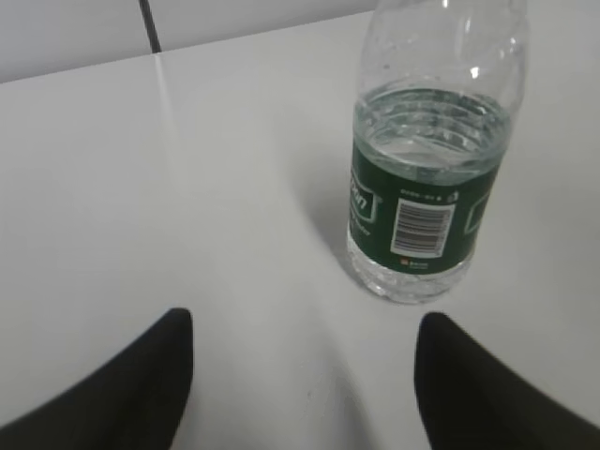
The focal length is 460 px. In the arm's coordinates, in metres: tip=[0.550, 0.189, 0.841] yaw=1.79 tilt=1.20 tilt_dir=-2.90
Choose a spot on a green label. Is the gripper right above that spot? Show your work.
Green label: pixel (415, 227)
Going straight down, the gripper lands at: (317, 448)
Offset right in the image ≈ 0.041 m
Offset up in the image ≈ 0.060 m
Image right, in the arm's axes = (cos(yaw), sin(yaw)) = (cos(1.79), sin(1.79)) = (-0.217, 0.976)
Image up, in the arm's axes = (-sin(yaw), cos(yaw)) = (-0.976, -0.217)
Move = offset right × image right + offset up × image up = 0.041 × (-0.217, 0.976) + 0.060 × (-0.976, -0.217) = (-0.067, 0.027) m
New position = tip + move = (0.550, 0.189) + (-0.067, 0.027) = (0.483, 0.216) m
Length of the move = √((-0.067)² + 0.027²) = 0.072 m
Lined up (within 0.02 m)? 0.072 ≥ 0.02, so no
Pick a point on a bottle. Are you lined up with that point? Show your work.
Bottle: pixel (444, 61)
Going straight down, the gripper lands at: (317, 448)
Offset right in the image ≈ 0.117 m
Offset up in the image ≈ 0.318 m
Image right, in the arm's axes = (cos(yaw), sin(yaw)) = (cos(1.79), sin(1.79)) = (-0.217, 0.976)
Image up, in the arm's axes = (-sin(yaw), cos(yaw)) = (-0.976, -0.217)
Move = offset right × image right + offset up × image up = 0.117 × (-0.217, 0.976) + 0.318 × (-0.976, -0.217) = (-0.336, 0.045) m
New position = tip + move = (0.550, 0.189) + (-0.336, 0.045) = (0.214, 0.234) m
Length of the move = √((-0.336)² + 0.045²) = 0.339 m
Lined up (within 0.02 m)? 0.339 ≥ 0.02, so no
